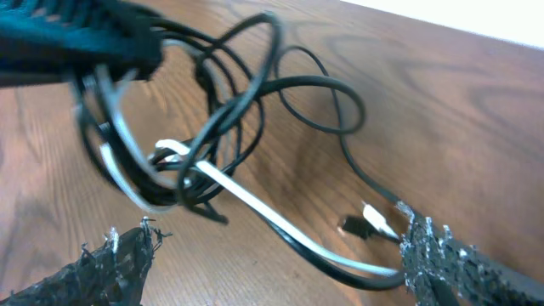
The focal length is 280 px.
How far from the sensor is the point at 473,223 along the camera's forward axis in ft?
0.721

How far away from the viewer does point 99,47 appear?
0.357 feet

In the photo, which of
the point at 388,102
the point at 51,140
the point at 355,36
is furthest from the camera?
the point at 51,140

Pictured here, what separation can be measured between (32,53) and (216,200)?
21.5 cm

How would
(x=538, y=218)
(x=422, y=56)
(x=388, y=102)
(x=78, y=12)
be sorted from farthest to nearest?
(x=422, y=56) > (x=388, y=102) > (x=538, y=218) > (x=78, y=12)

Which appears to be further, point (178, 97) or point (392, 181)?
point (178, 97)

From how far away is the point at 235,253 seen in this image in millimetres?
252

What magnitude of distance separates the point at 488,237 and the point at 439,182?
5.5cm

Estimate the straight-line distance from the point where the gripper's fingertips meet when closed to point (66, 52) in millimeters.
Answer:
104

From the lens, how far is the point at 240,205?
281 mm

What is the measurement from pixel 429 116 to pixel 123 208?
35.2cm

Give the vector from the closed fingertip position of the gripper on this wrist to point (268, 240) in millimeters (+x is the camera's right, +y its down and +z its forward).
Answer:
(-1, 47, 157)

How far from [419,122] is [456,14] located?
0.183 m

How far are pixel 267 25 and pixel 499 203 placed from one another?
41.4cm

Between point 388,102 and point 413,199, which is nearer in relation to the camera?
point 413,199

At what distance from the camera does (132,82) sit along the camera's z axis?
47.2 centimetres

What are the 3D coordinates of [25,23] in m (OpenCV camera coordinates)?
(-0.082, -0.043, 0.092)

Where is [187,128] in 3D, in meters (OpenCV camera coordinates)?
(-0.110, -0.030, 0.368)

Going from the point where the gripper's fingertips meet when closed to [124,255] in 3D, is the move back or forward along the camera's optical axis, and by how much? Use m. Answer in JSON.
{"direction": "back", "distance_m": 0.020}

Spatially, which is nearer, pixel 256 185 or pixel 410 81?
pixel 256 185

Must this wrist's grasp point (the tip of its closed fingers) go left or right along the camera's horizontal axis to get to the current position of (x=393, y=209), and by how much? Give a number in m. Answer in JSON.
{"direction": "right", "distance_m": 0.109}

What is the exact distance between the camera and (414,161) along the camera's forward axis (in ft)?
0.866

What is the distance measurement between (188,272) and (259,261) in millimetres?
68

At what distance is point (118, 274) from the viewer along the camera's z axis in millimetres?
72

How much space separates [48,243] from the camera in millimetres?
310

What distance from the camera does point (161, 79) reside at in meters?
0.457

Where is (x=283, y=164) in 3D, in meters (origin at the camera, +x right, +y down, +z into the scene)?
(0.015, 0.014, 0.297)
